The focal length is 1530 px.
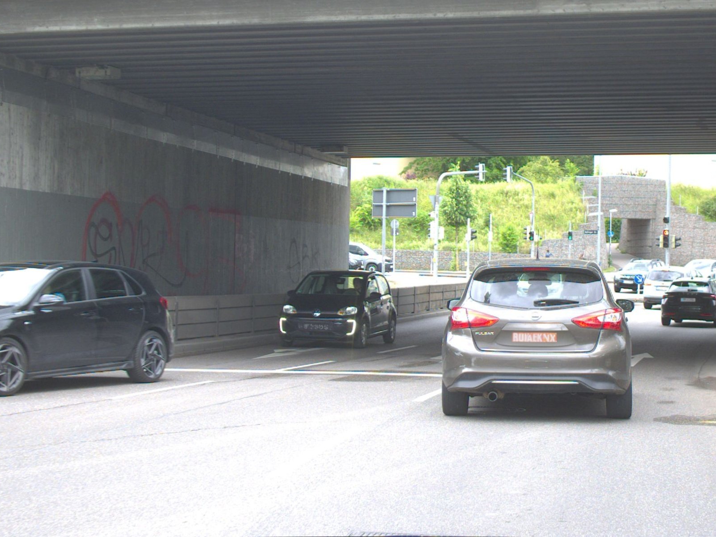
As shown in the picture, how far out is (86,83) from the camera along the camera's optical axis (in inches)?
1115

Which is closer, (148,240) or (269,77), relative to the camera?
(269,77)

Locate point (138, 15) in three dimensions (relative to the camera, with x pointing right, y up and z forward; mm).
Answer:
(-3329, 3810, 23301)

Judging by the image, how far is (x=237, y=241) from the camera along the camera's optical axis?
3624cm

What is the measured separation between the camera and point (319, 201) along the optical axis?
140ft

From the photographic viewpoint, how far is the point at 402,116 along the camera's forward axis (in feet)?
113

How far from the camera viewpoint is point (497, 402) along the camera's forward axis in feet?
44.5

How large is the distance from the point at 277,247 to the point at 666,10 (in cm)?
1924

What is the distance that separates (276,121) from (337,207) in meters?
9.27

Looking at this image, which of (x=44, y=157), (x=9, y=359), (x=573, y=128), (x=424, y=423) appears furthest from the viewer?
(x=573, y=128)

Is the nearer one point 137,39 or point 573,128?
point 137,39

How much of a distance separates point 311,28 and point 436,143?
18598mm

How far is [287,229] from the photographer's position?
3994 cm

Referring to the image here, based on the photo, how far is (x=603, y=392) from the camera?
43.4 feet

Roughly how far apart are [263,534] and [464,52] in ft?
57.0

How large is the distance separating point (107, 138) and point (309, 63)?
15.9 ft

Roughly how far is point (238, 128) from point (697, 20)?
1661 cm

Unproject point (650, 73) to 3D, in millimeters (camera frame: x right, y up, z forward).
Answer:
(5150, 3416, 26920)

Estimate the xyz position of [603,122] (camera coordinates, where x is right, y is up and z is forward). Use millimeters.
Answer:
(5700, 3355, 35439)

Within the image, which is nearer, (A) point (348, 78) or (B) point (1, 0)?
(B) point (1, 0)

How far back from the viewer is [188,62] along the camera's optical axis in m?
26.5

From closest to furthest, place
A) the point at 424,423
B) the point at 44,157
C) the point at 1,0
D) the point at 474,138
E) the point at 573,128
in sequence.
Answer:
the point at 424,423, the point at 1,0, the point at 44,157, the point at 573,128, the point at 474,138

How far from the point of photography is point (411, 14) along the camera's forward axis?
2222cm
